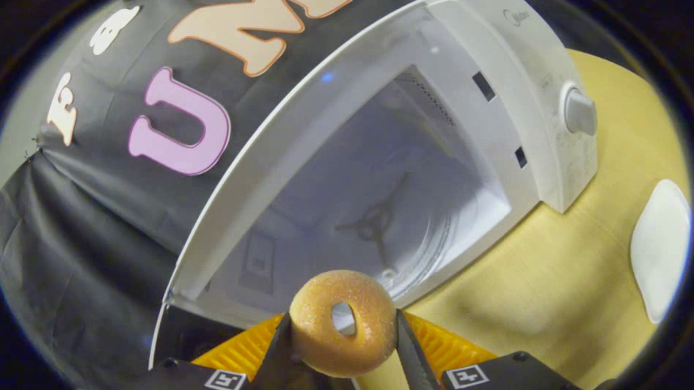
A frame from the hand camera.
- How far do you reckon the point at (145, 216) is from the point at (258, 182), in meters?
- 0.767 m
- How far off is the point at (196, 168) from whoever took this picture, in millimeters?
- 535 mm
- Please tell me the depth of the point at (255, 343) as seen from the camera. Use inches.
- 3.5 in
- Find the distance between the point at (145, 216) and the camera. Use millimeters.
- 570 mm
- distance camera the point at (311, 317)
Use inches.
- 4.5 in
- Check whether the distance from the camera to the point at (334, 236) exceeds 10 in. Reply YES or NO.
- YES
